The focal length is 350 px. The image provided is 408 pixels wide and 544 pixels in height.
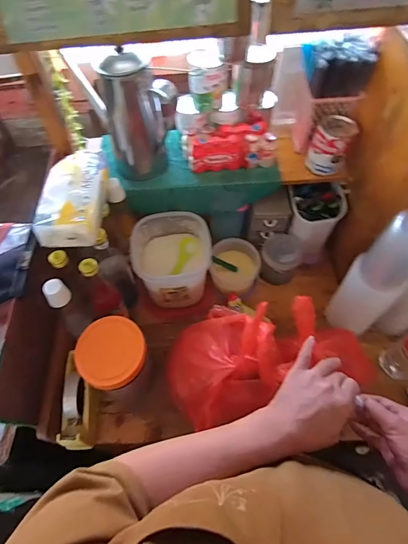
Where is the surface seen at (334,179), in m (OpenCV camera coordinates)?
(0.293, -0.217, 0.803)

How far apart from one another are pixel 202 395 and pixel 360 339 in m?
0.41

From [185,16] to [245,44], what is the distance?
25.3cm

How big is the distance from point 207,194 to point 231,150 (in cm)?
10.9

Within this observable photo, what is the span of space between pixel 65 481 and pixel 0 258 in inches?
29.63

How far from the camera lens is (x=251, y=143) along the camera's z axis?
732mm

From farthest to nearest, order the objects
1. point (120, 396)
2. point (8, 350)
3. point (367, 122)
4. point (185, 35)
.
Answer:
point (120, 396) → point (367, 122) → point (8, 350) → point (185, 35)

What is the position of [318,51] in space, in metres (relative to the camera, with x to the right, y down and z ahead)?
(0.216, -0.421, 0.644)

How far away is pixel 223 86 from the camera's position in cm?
69.1

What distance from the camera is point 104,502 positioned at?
13.36 inches

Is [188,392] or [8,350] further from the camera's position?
[188,392]

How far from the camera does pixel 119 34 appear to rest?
0.43 m

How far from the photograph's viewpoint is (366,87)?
2.176 feet

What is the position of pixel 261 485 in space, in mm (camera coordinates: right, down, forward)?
(52, 198, 358)

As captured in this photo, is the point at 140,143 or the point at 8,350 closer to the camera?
the point at 8,350

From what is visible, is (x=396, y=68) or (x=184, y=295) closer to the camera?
(x=396, y=68)

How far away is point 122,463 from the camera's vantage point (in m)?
0.41

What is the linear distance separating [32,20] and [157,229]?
476 mm

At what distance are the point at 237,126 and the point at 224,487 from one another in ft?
2.15

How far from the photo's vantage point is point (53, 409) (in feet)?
2.21

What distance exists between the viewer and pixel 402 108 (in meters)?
0.57

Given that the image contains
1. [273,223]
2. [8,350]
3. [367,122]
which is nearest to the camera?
[8,350]

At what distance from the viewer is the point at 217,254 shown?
2.802 feet
